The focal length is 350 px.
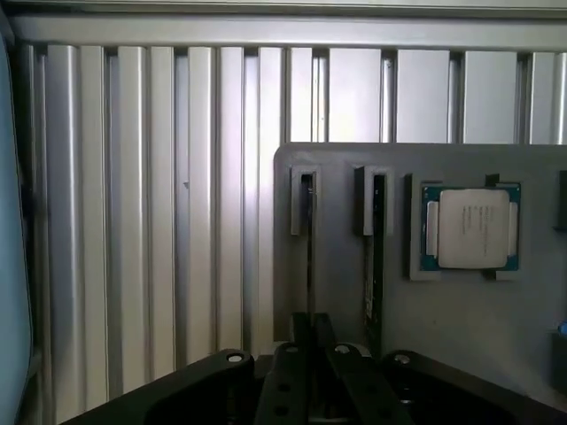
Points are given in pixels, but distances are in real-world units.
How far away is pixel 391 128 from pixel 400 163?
0.02m

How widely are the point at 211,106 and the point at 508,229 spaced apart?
177mm

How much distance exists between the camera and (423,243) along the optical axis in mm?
186

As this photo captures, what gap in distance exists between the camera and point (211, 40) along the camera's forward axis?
0.652 feet

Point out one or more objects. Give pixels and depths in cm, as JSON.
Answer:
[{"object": "ram", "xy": [309, 257], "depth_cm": 19.5}, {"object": "grey holder plate", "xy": [461, 328], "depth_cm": 19.8}, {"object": "processor chip", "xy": [469, 226], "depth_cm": 18.2}]

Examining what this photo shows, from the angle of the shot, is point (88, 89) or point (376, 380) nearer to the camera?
point (376, 380)

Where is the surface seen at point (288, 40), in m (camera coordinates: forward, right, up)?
(0.199, 0.003, 0.101)

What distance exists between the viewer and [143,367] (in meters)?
0.20

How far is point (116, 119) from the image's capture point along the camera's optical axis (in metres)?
0.20

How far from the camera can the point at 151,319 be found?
0.673 feet

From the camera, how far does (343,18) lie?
20.0cm

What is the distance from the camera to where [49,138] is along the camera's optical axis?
20.1cm

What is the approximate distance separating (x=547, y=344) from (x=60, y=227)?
29.1 centimetres

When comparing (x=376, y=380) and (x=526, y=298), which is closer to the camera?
(x=376, y=380)

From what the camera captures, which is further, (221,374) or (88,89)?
(88,89)

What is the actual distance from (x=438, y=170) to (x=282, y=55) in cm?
11.1

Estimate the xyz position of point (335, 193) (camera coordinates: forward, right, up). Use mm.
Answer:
(194, 29, 13)

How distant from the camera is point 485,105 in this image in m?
0.20
